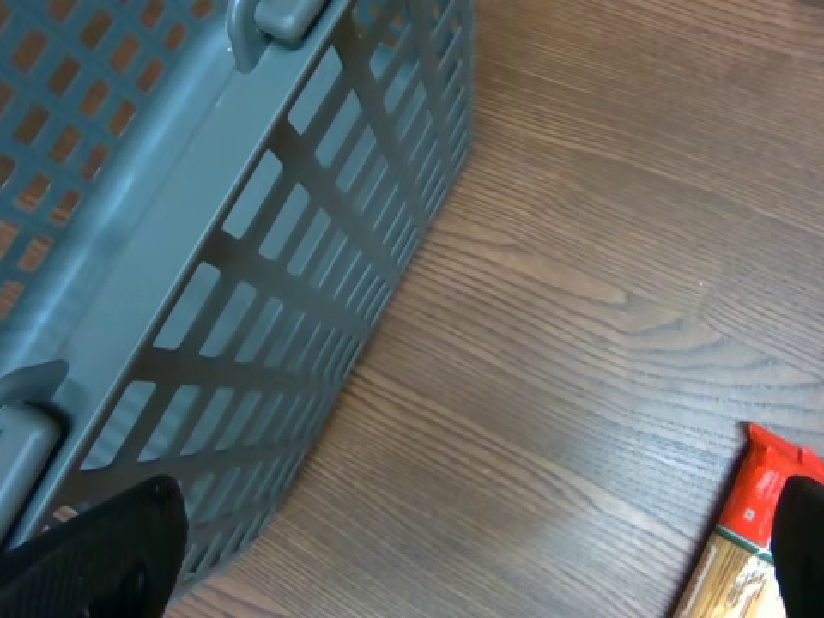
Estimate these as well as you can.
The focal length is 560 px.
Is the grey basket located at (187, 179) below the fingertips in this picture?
no

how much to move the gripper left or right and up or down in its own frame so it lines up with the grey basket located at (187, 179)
7.0 centimeters to the left; 4.1 centimeters up

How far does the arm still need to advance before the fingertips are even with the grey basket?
~6.6 centimeters

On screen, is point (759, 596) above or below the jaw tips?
below

